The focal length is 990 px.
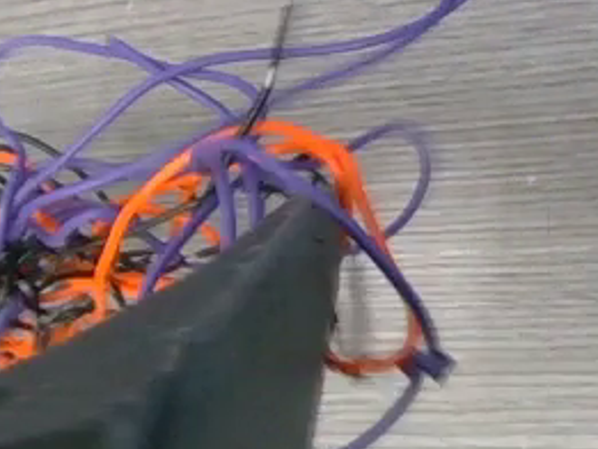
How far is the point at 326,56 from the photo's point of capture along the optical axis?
0.256 meters

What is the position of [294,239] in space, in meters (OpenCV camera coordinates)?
(0.000, 0.002, 0.127)

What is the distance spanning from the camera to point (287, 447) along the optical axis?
0.121 meters

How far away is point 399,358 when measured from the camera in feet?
0.829

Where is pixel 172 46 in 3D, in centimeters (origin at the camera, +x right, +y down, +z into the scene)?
(-3.3, -4.8, 27.4)

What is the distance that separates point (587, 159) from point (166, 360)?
162 millimetres

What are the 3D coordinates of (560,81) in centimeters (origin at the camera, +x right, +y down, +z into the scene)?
(6.3, -3.4, 23.0)

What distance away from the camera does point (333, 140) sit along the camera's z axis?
255 mm

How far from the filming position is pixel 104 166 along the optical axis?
0.285 metres

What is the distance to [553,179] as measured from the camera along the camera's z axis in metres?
0.233

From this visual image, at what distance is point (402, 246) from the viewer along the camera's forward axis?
0.825ft

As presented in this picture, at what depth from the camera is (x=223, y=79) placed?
10.58 inches

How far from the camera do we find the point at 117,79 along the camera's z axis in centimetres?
28.3
